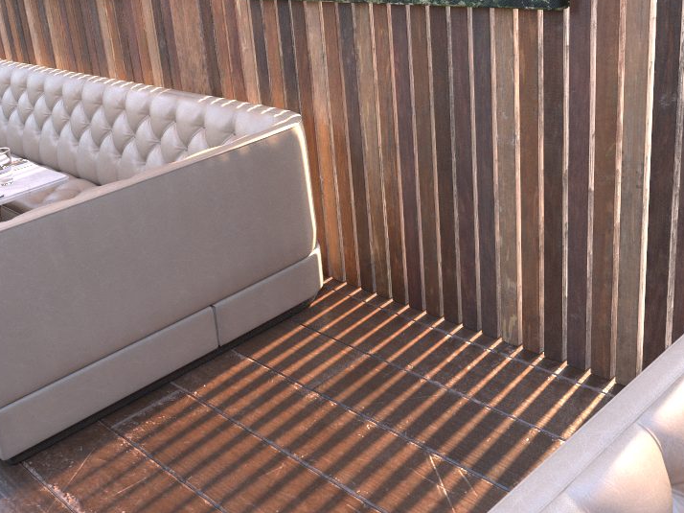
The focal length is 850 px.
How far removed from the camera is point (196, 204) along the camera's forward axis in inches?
128

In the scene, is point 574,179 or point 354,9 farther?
point 354,9

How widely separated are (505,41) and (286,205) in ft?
3.81

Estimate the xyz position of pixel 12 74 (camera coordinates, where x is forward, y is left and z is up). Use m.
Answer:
(5.44, 2.19, 1.21)

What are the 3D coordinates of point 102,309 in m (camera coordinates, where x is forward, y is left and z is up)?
(3.06, 0.87, -0.19)

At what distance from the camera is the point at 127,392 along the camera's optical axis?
3.23 meters

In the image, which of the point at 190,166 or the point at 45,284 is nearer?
the point at 45,284

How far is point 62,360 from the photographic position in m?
2.99

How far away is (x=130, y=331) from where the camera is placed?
3.17m

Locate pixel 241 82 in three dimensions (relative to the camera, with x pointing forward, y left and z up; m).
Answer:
(4.09, 0.49, 0.85)

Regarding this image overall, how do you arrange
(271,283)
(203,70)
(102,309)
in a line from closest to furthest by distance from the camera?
(102,309) < (271,283) < (203,70)

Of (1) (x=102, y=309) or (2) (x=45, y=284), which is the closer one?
(2) (x=45, y=284)

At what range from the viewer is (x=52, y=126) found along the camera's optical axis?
5.12 meters

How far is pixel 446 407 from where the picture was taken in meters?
3.14

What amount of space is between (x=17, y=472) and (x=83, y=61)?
9.79 ft

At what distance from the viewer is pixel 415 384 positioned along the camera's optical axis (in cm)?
328

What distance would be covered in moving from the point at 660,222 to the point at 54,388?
7.02ft

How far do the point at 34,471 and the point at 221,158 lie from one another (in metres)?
1.32

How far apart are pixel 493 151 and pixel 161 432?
5.26 feet

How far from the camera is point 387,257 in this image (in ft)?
12.5

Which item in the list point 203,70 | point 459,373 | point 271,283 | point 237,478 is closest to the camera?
point 237,478

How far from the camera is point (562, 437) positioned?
294 cm

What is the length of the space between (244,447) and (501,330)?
1154 mm
